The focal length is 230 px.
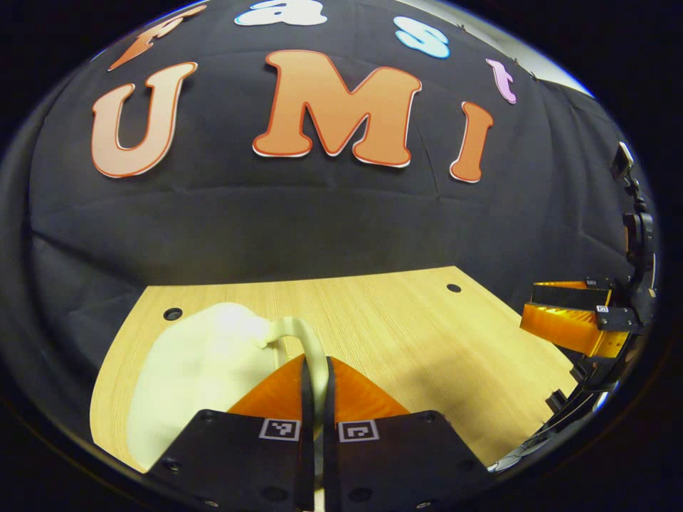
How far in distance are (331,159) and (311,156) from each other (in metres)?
0.05

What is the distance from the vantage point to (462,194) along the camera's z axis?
0.65 meters

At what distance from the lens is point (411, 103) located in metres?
0.42

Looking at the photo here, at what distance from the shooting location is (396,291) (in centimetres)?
68.4

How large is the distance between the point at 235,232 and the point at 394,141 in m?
0.47

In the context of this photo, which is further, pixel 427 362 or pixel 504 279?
pixel 504 279

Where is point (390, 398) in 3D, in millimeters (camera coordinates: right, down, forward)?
(25, 76, 86)

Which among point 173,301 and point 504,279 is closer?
point 173,301

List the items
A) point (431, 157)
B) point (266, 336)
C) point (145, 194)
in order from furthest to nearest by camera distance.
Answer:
point (431, 157) > point (145, 194) > point (266, 336)

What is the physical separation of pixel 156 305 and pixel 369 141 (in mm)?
753

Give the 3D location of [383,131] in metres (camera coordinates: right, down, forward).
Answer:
(0.106, -0.333, 0.458)

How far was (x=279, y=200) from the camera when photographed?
1.667 ft

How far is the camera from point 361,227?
0.62 metres

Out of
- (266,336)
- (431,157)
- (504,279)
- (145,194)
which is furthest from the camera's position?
(504,279)

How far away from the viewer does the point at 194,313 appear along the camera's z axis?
49.1 centimetres

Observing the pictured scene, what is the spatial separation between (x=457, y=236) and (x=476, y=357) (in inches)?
19.19

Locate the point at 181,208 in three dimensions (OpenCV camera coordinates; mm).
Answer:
(-377, -134, 432)

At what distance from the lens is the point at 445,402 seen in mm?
319

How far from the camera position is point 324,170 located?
1.616 feet

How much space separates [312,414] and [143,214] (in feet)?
2.00

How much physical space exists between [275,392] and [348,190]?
0.52m

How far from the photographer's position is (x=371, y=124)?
0.44 m

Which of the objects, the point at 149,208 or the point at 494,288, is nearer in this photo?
the point at 149,208
